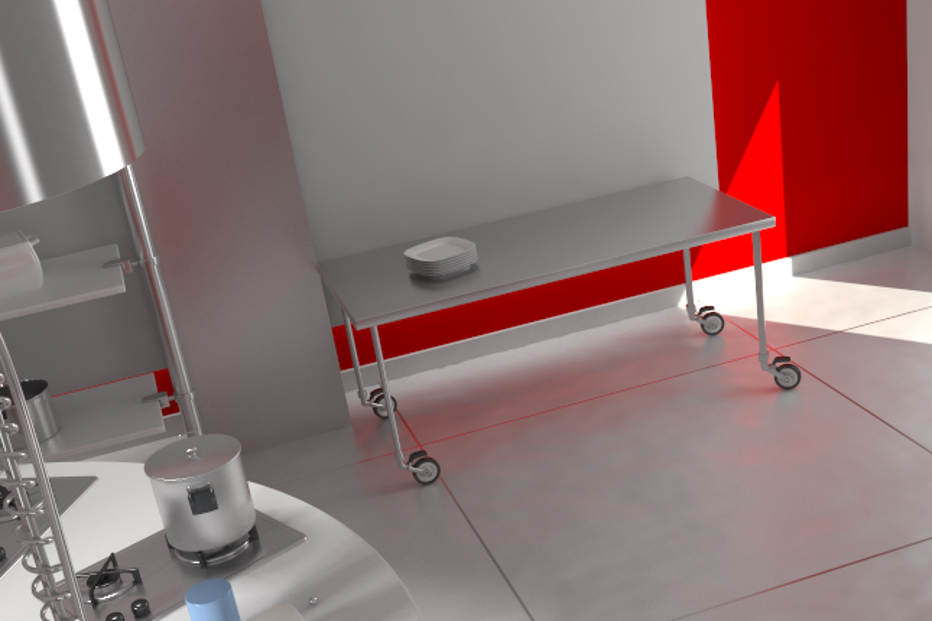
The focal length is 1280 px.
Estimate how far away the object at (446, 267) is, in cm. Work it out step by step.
Edges: (408, 269), (477, 266)
True size ≈ 24.8 cm
Apparent size = sqrt((477 - 408)^2 + (269 - 266)^2) = 69 px
Depth = focal length * true size / apparent size = 1280 * 24.8 / 69 = 460.1 cm
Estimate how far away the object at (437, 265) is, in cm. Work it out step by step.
Edges: (406, 266), (476, 262)
True size ≈ 24.9 cm
Apparent size = sqrt((476 - 406)^2 + (266 - 262)^2) = 70 px
Depth = focal length * true size / apparent size = 1280 * 24.9 / 70 = 455.3 cm
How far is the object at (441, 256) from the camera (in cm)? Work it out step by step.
Edges: (404, 256), (477, 256)
True size ≈ 25.8 cm
Apparent size = 477 - 404 = 73 px
Depth = focal length * true size / apparent size = 1280 * 25.8 / 73 = 452.4 cm
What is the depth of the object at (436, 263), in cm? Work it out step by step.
Edges: (405, 262), (477, 258)
True size ≈ 25.4 cm
Apparent size = sqrt((477 - 405)^2 + (262 - 258)^2) = 72 px
Depth = focal length * true size / apparent size = 1280 * 25.4 / 72 = 451.6 cm
